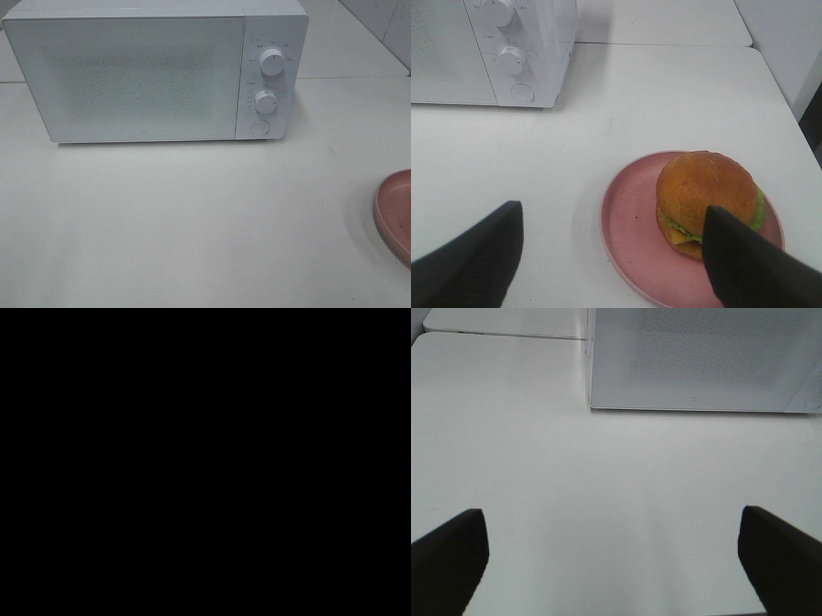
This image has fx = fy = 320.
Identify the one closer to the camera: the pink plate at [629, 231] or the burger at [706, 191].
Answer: The burger
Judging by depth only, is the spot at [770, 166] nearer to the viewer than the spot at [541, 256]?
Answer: No
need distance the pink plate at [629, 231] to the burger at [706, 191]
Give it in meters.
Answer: 0.121 metres
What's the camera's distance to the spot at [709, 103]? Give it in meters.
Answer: 0.557 metres
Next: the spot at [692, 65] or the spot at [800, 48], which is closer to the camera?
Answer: The spot at [800, 48]
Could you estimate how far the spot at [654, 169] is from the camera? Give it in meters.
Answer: 0.435 metres
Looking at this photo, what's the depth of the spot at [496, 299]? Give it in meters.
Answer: 0.095 metres
